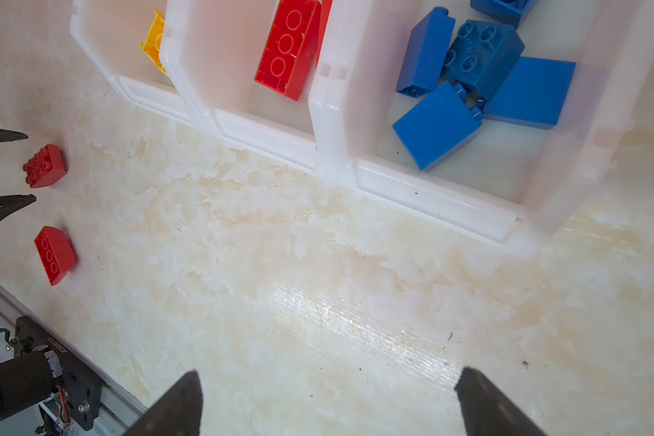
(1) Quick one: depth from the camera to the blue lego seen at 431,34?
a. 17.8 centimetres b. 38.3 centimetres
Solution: a
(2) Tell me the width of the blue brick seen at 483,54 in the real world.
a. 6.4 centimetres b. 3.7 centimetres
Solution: b
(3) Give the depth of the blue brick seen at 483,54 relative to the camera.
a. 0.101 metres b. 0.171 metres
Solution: b
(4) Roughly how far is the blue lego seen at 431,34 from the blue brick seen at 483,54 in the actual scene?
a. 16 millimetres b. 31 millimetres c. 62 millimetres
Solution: b
